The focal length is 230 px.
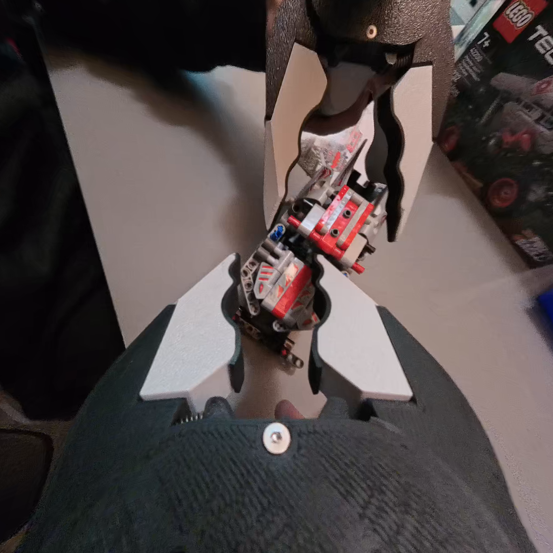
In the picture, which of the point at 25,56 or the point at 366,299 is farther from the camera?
the point at 25,56

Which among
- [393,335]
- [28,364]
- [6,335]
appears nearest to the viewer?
[393,335]

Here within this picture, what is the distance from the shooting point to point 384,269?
0.248m

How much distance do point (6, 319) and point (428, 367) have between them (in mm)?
292

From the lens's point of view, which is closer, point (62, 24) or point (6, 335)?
point (6, 335)

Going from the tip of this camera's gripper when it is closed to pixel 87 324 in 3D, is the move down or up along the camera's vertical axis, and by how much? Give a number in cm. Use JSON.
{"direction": "down", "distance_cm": 6.5}

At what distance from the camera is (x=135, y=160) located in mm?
226

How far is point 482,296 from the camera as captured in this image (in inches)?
10.36

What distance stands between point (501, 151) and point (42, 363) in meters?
0.546

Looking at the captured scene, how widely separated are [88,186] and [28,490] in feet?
0.806

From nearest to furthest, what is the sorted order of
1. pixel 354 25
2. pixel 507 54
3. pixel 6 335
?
pixel 354 25, pixel 6 335, pixel 507 54

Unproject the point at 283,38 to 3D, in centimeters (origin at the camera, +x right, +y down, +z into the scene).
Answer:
(0.4, -12.9, 12.5)

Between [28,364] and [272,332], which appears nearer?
[272,332]

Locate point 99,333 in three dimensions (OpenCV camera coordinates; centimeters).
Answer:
(-18.8, 6.0, 24.6)

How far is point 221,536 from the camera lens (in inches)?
1.49

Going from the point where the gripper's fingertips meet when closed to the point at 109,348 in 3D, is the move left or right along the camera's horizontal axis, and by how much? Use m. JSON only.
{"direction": "left", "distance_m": 0.179}

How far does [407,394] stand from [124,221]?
23.7 centimetres

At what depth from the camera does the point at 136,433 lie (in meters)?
0.054

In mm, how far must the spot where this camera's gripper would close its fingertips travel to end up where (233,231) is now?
89

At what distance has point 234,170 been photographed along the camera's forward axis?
24.6 cm

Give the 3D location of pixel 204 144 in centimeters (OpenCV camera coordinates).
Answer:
(-7.7, -14.1, 24.8)

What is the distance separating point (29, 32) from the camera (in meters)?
0.252

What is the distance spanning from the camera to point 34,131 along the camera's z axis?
20.0cm

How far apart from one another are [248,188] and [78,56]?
23.0 cm

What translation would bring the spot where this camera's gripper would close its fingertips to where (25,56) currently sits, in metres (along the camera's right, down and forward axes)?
(-0.263, -0.217, 0.091)

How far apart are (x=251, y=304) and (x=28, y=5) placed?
0.398 m

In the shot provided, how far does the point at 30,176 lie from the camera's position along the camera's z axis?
0.197 m
